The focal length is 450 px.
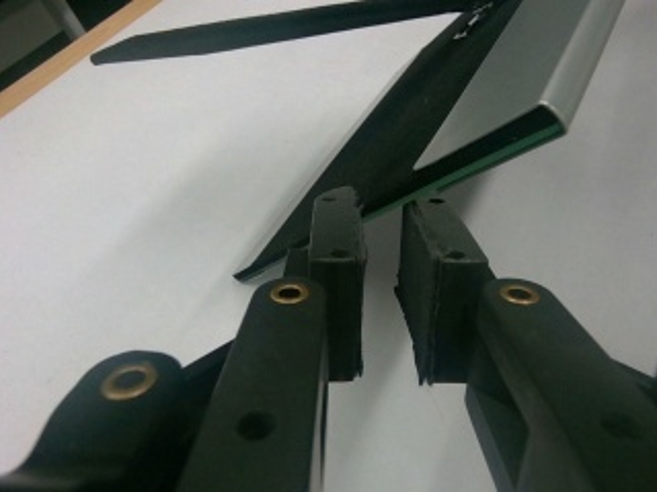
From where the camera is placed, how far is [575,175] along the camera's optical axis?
0.632 feet

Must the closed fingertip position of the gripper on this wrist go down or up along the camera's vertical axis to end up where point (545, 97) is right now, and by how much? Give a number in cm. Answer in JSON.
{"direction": "up", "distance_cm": 2.6}

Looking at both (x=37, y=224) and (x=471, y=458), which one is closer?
(x=471, y=458)

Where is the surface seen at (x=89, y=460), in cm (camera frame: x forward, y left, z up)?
(5.0, 2.6, -2.4)

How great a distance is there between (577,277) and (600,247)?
0.02 meters

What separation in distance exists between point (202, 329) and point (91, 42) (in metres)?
0.38

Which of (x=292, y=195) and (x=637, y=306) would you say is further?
(x=292, y=195)

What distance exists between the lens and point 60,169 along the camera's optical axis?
0.933 feet

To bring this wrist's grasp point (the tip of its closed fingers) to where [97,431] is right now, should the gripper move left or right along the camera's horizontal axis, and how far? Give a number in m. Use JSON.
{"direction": "left", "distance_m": 0.038}

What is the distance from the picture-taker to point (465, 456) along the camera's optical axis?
0.443 feet

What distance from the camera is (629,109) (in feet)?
0.69

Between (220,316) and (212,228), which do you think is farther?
(212,228)

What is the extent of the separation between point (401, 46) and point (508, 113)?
0.728ft

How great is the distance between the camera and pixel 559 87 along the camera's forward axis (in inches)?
3.53

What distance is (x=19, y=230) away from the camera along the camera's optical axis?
25.5 cm

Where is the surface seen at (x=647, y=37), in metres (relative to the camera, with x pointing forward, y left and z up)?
(0.242, -0.182, 0.119)

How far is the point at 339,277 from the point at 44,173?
27.6 centimetres

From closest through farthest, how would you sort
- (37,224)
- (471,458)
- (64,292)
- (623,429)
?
(623,429) → (471,458) → (64,292) → (37,224)

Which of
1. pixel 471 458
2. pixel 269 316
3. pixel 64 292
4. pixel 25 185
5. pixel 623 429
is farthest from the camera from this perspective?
pixel 25 185

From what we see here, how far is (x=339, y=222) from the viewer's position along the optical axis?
0.10 m

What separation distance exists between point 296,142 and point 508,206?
0.394 feet

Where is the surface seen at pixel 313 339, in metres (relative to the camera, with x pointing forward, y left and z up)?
(0.066, 0.002, -0.014)

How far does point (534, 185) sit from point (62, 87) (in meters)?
0.36

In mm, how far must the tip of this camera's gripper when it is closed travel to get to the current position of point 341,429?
78

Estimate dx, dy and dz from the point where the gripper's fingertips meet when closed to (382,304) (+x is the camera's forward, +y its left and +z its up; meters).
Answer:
(0.067, -0.011, -0.028)

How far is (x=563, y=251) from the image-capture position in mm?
171

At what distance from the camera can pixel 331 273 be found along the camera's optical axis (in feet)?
0.27
